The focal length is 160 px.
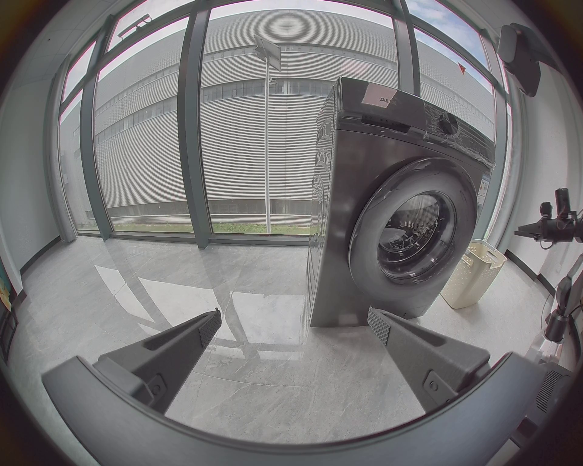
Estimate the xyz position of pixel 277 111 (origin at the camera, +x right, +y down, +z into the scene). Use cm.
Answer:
(-8.2, -77.5, 86.4)

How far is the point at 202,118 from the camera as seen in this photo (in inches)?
33.93

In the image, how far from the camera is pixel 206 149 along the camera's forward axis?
3.170ft

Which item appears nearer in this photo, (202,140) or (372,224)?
(372,224)

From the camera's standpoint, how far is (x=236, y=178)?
1.070m

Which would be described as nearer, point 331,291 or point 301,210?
point 331,291

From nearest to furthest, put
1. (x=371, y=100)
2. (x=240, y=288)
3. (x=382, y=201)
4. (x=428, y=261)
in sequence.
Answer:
(x=371, y=100) < (x=382, y=201) < (x=428, y=261) < (x=240, y=288)

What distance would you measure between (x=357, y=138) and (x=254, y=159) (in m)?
0.872

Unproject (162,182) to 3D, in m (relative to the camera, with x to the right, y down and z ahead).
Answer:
(-1.052, -0.408, 1.043)

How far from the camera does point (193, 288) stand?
774 mm

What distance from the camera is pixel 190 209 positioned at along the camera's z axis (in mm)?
1004

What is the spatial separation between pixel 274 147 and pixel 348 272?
90.6 centimetres

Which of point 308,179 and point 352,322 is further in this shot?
point 308,179

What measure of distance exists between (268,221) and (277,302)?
65.5 centimetres

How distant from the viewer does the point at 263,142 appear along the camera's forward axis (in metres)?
0.958

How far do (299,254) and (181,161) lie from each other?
103.2 centimetres

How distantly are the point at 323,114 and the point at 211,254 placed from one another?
3.605ft

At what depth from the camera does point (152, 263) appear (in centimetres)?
92.2

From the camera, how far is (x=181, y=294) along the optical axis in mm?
723

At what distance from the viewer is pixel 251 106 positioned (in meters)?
0.846

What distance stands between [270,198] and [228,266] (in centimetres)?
56.1

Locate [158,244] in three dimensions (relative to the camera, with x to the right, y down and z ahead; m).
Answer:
(-1.192, 0.115, 1.154)

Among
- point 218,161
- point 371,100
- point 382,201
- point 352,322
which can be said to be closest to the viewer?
point 371,100
